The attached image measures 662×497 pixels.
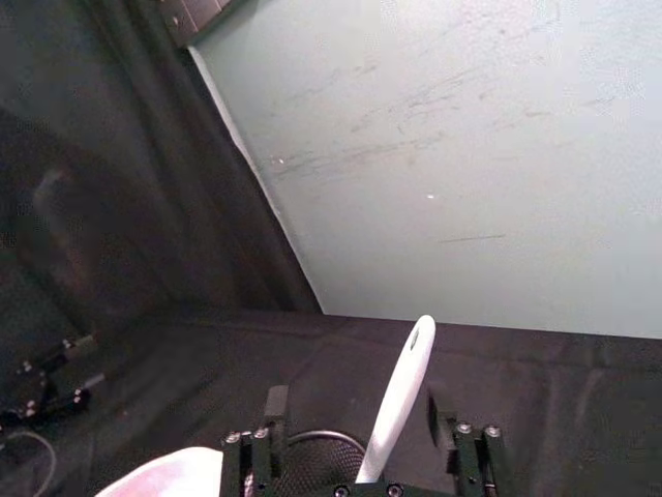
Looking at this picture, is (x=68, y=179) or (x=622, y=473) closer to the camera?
(x=622, y=473)

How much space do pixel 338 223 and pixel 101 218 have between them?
510 mm

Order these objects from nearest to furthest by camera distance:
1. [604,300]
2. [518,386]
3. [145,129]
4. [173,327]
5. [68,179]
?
1. [518,386]
2. [604,300]
3. [173,327]
4. [68,179]
5. [145,129]

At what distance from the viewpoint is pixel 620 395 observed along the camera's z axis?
0.289 metres

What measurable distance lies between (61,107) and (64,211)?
0.680 feet

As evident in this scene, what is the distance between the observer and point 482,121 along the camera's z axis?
2.017ft

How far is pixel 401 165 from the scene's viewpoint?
73.5 centimetres

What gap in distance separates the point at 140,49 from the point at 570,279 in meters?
0.938

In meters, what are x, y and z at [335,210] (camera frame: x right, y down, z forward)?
(0.011, -0.084, 0.890)

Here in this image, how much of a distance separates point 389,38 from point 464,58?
125 mm

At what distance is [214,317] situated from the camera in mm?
732

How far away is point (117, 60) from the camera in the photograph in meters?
0.837

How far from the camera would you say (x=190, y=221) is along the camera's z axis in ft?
3.120

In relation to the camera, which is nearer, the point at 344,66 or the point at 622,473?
the point at 622,473

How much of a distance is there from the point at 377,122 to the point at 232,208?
0.423 meters

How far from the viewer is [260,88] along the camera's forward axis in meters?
0.840

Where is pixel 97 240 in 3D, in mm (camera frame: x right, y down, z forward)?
(-499, -18, 868)

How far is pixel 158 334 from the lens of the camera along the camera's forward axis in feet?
2.526

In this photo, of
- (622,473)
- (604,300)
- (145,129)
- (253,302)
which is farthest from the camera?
(253,302)

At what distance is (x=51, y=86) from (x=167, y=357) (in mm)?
582

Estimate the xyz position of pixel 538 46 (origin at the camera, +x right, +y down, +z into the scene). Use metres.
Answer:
(0.271, -0.265, 0.525)

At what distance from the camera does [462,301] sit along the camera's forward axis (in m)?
0.813

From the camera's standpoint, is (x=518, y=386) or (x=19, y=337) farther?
(x=19, y=337)
